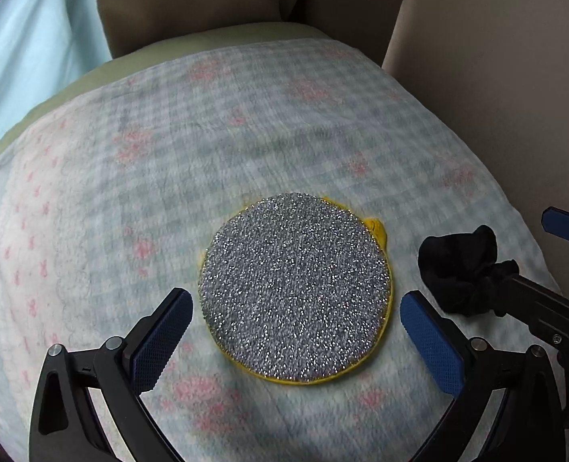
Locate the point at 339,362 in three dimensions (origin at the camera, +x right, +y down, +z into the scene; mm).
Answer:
(30, 74, 122)

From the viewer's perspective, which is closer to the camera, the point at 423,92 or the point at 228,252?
the point at 228,252

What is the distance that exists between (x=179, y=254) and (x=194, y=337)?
0.057 m

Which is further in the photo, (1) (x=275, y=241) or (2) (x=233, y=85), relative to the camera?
(2) (x=233, y=85)

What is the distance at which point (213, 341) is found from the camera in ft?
0.445

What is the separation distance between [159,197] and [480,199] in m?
0.300

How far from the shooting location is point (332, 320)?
0.133 meters

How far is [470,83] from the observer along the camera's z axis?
9.74 inches

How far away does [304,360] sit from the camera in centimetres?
12.2

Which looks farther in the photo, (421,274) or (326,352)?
(421,274)

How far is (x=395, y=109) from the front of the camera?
0.247 metres

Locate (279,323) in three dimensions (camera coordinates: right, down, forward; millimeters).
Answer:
(-3, 51, 131)

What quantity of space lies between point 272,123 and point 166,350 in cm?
20.4

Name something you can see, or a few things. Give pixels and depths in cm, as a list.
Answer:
- round glittery scrubber (295, 287): 14.0 cm
- checked blanket (257, 116): 22.3 cm

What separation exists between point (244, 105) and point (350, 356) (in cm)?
24.1

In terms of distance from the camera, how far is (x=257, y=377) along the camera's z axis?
0.126 metres

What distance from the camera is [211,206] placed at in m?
0.176

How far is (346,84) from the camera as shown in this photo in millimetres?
264
